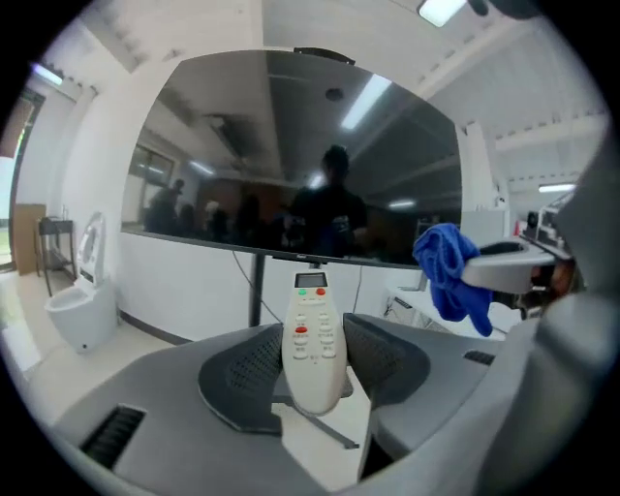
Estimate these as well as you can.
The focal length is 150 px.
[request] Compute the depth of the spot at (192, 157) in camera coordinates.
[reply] approximately 0.268 m
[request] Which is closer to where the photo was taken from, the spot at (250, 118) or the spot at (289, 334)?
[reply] the spot at (289, 334)
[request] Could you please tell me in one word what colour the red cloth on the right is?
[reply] Blue.
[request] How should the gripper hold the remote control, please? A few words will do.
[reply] Gently by its sides, avoiding the buttons.
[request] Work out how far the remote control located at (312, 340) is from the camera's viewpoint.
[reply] approximately 0.082 m
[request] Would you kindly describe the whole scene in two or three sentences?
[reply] This is a wide, fisheye view of a bright indoor room with white walls, with a gripper holding a pale remote control in the foreground. A large dark screen reflects the ceiling lights and the silhouettes of people. A white toilet stands to the left, and a bunched-up cloth is held up on the right.
